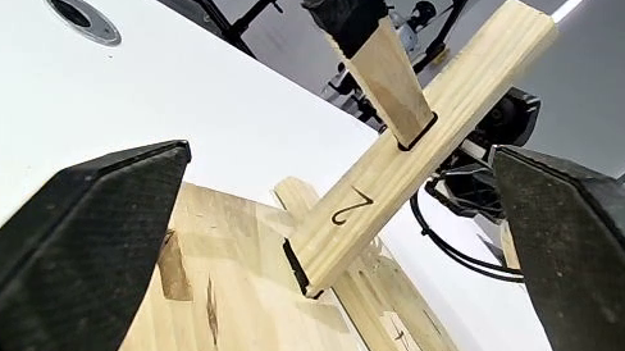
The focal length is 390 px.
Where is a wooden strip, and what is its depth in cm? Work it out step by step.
Position in the image: (354, 212)
Endpoints: (301, 269), (536, 11)
Span in pixels = √((536 - 301)² + (269 - 11)²) = 349 px
Real span ≈ 23.0 cm
Distance from the camera = focal length × real span / span in pixels = 390 × 23.0 / 349 = 25.7 cm
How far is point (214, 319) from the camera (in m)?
0.17
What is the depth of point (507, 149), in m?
0.09
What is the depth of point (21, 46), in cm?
23.5
